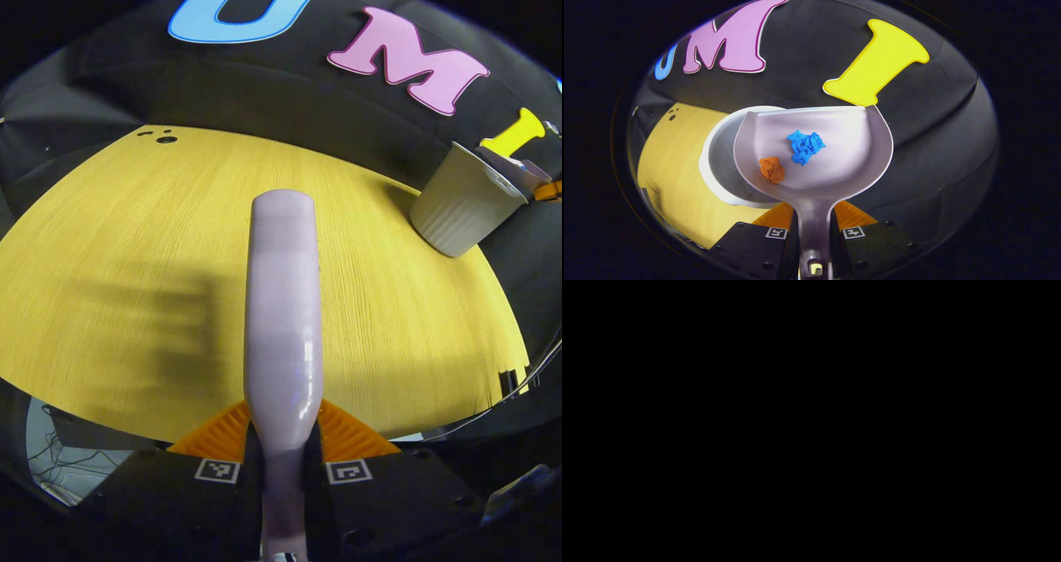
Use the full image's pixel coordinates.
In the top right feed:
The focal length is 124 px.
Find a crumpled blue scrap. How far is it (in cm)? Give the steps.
Location: (806, 147)
Edges: (793, 152), (816, 133)
Span in pixels = sqrt((816 - 793)^2 + (152 - 133)^2) = 30 px
True span: about 4.1 cm
Depth = focal length * true span / span in pixels = 124 * 4.1 / 30 = 16.9 cm
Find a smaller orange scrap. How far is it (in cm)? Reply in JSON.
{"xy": [771, 169], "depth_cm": 15.2}
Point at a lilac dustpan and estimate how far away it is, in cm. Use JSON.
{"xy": [835, 128], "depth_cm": 17.3}
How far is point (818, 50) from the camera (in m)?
0.218
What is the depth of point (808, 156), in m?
0.158
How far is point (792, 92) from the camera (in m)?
0.347
